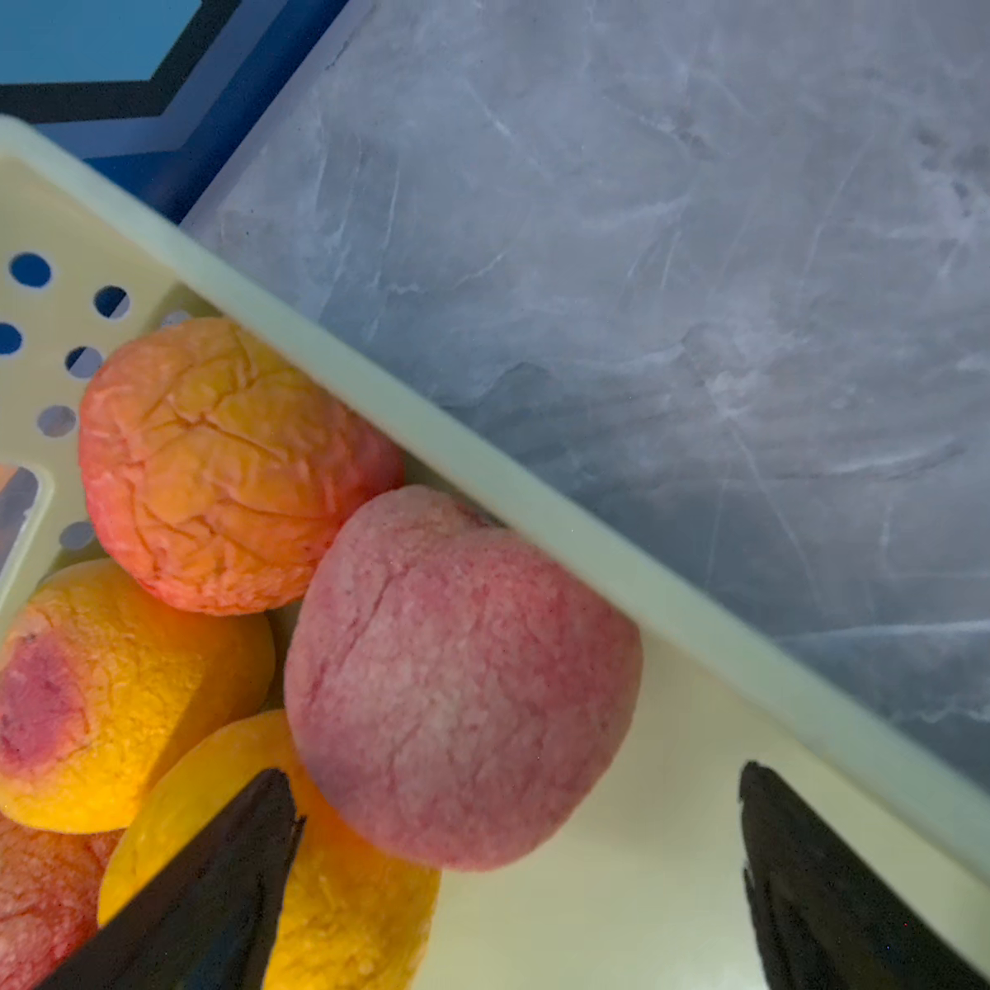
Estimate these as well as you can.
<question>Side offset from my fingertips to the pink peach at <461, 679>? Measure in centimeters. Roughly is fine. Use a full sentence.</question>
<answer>Relative to the jaws, the side-to-side position of the pink peach at <461, 679> is 1 centimeter left.</answer>
